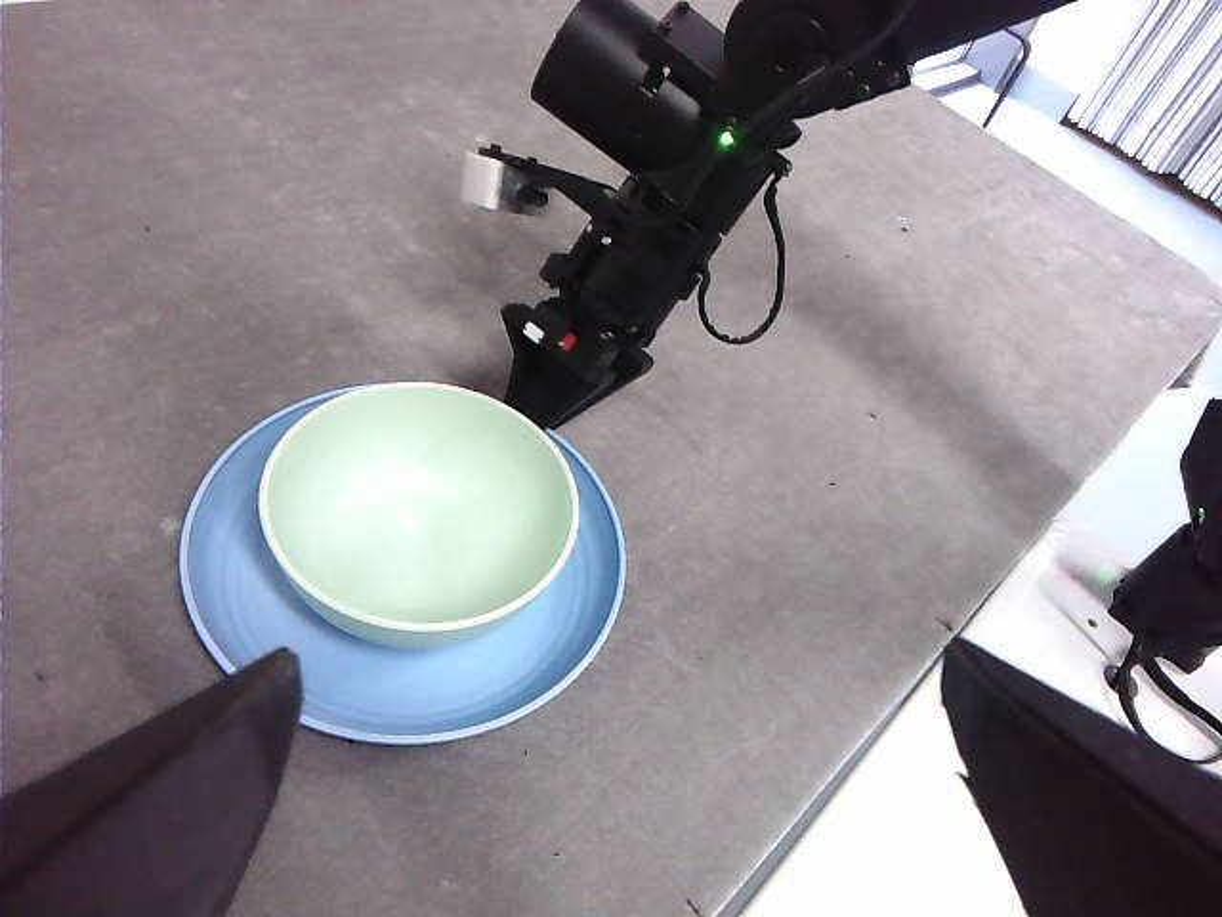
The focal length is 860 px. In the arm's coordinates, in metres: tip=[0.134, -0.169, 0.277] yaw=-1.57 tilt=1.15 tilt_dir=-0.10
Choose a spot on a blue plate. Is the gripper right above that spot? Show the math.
Blue plate: pixel (575, 595)
Where the gripper would land: below the picture
Offset right in the picture ≈ 0.029 m
Offset up in the picture ≈ 0.189 m
Picture right, in the arm's axes = (cos(yaw), sin(yaw)) = (cos(-1.57), sin(-1.57)) = (0.001, -1.000)
Picture up, in the arm's axes = (-sin(yaw), cos(yaw)) = (1.000, 0.001)
Move = offset right · picture right + offset up · picture up = 0.029 · (0.001, -1.000) + 0.189 · (1.000, 0.001) = (0.189, -0.029) m
Goal = tip + move = (0.134, -0.169) + (0.189, -0.029) = (0.323, -0.198) m
Length of the move = √(0.189² + (-0.029)²) = 0.191 m
Lined up (within 0.02 m)? 0.191 ≥ 0.02, so no
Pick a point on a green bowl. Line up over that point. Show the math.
Green bowl: pixel (422, 501)
Where the gripper would land: below the picture
Offset right in the picture ≈ -0.053 m
Offset up in the picture ≈ 0.233 m
Picture right, in the arm's axes = (cos(yaw), sin(yaw)) = (cos(-1.57), sin(-1.57)) = (0.001, -1.000)
Picture up, in the arm's axes = (-sin(yaw), cos(yaw)) = (1.000, 0.001)
Move = offset right · picture right + offset up · picture up = -0.053 · (0.001, -1.000) + 0.233 · (1.000, 0.001) = (0.233, 0.053) m
Goal = tip + move = (0.134, -0.169) + (0.233, 0.053) = (0.367, -0.116) m
Length of the move = √(0.233² + 0.053²) = 0.239 m
Lined up before moving (within 0.02 m)? 0.239 ≥ 0.02, so no
